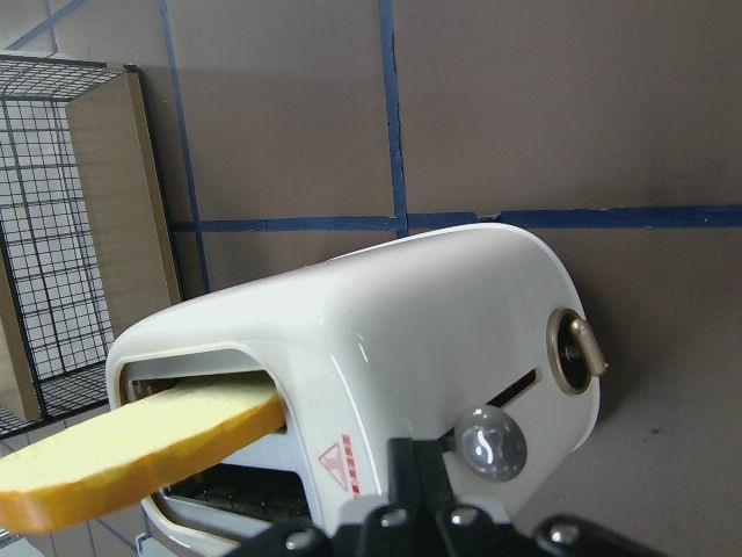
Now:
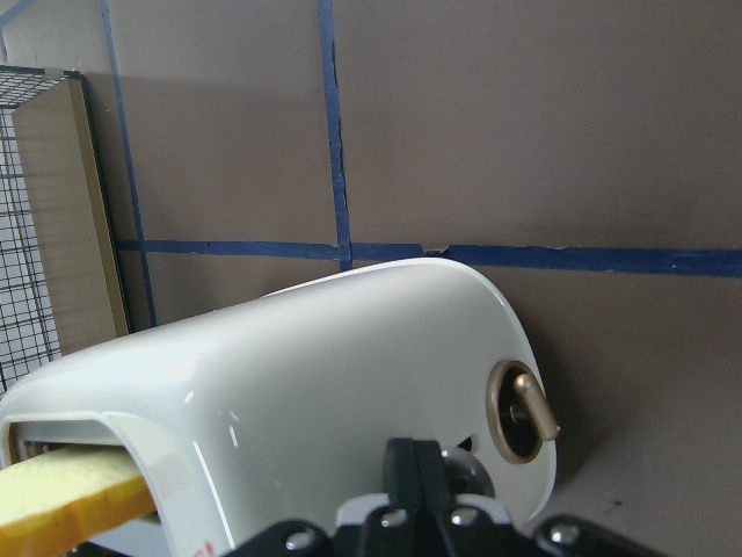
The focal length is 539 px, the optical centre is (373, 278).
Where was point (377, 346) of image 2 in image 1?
[460, 287]
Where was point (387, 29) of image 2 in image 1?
[444, 20]
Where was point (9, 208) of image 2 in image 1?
[63, 195]
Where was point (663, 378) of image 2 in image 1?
[696, 319]
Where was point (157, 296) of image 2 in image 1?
[212, 273]
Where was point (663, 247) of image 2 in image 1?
[696, 204]
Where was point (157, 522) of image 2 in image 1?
[285, 433]
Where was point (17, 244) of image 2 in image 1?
[71, 229]
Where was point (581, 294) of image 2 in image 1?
[623, 249]
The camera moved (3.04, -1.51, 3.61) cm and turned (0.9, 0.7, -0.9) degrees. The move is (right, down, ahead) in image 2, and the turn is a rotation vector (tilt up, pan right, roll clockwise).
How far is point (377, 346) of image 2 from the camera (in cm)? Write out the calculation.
In image 1: (460, 287)
Lens distortion: small
Without the rotation = (460, 287) rotated by (-0.9, -0.7, 0.9) degrees = (453, 297)
Disparity in x = 453 - 377 = 76 px
Pixels from centre = 453 - 373 = 80 px
Depth = (focal length * move right - pixels from centre * move ahead) / disparity = (539 * 3.04 - 80 * 3.61) / 76 = (1638.56 - 288.8) / 76 = 1349.76 / 76 = 17.8 cm
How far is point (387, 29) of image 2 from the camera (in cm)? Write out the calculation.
In image 1: (444, 20)
Lens distortion: small
Without the rotation = (444, 20) rotated by (-0.9, -0.7, 0.9) degrees = (441, 32)
Disparity in x = 441 - 387 = 54 px
Pixels from centre = 441 - 373 = 68 px
Depth = (focal length * move right - pixels from centre * move ahead) / disparity = (539 * 3.04 - 68 * 3.61) / 54 = (1638.56 - 245.48) / 54 = 1393.08 / 54 = 25.8 cm
